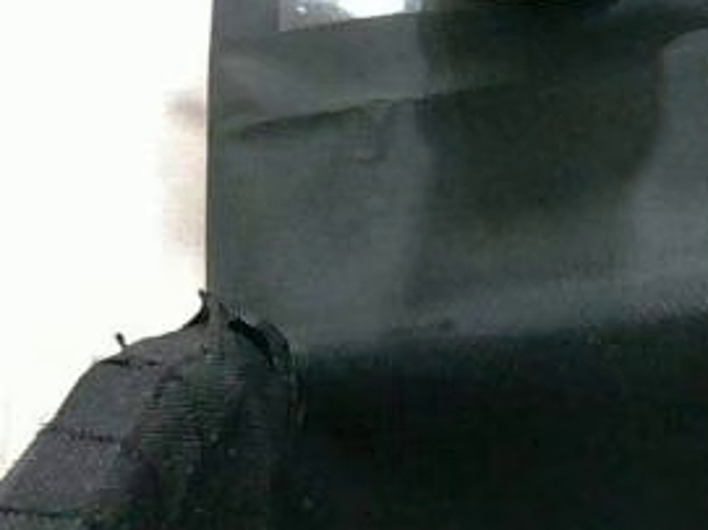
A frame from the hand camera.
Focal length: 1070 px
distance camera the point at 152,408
0.082 m
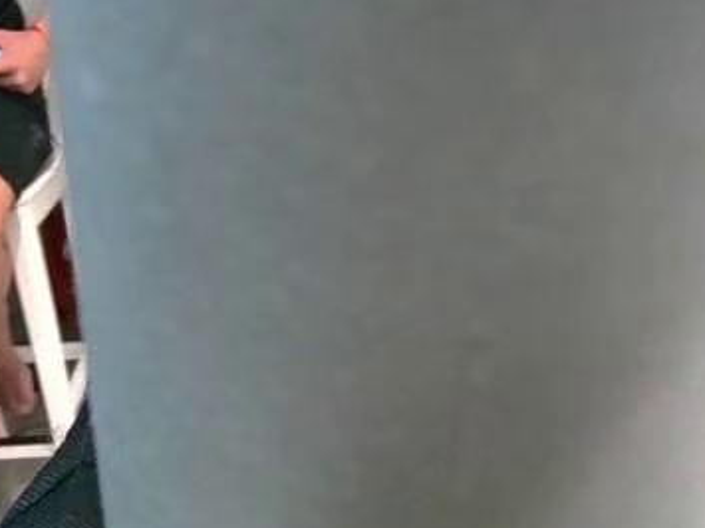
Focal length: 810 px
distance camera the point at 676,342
0.051 m
